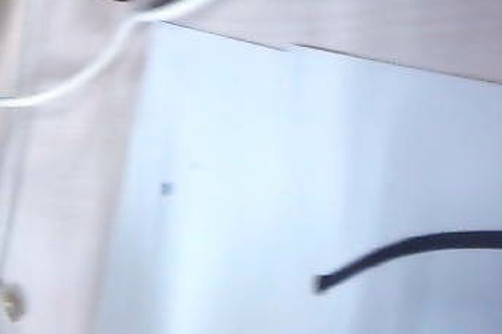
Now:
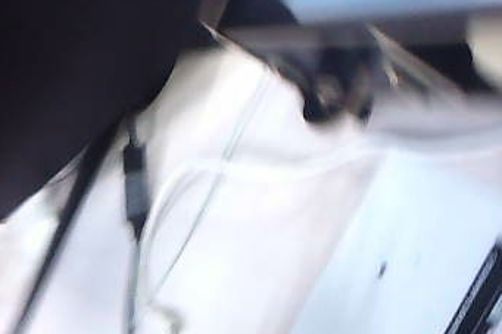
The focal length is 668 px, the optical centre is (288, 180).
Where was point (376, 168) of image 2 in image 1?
[147, 53]
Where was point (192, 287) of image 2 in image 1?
[25, 257]
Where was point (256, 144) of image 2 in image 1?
[50, 63]
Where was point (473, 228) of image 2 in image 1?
[240, 104]
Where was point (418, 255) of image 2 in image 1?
[195, 159]
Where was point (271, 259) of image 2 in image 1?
[77, 204]
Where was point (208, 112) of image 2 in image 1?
[12, 38]
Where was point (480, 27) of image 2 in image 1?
out of view
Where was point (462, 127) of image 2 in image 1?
out of view
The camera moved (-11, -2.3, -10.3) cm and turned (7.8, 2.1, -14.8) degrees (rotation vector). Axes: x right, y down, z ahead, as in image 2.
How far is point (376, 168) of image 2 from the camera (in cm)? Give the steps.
Match in image 1: (147, 53)
Lens distortion: small
Without the rotation = (147, 53) rotated by (-7.8, -2.1, 14.8) degrees = (150, 110)
Parallax in x = 150 - 376 = -226 px
Pixels from centre = 150 - 288 = -138 px
Depth = (focal length * move right - pixels from centre * move ahead) / parallax = (668 * (-11) - (-138) * (-10.3)) / (-226) = (-7348 - 1421.4) / (-226) = -8769.4 / (-226) = 38.8 cm
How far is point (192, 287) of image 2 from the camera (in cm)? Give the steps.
Match in image 1: (25, 257)
Lens distortion: small
Without the rotation = (25, 257) rotated by (-7.8, -2.1, 14.8) degrees = (-32, 276)
Parallax in x = -32 - 192 = -224 px
Pixels from centre = -32 - 288 = -320 px
Depth = (focal length * move right - pixels from centre * move ahead) / parallax = (668 * (-11) - (-320) * (-10.3)) / (-224) = (-7348 - 3296) / (-224) = -10644 / (-224) = 47.5 cm
